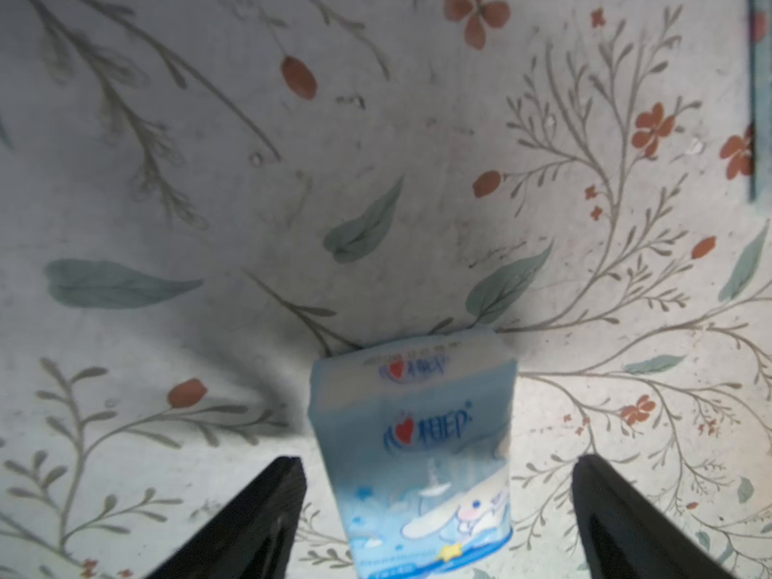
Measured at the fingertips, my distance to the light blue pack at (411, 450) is 24 mm.
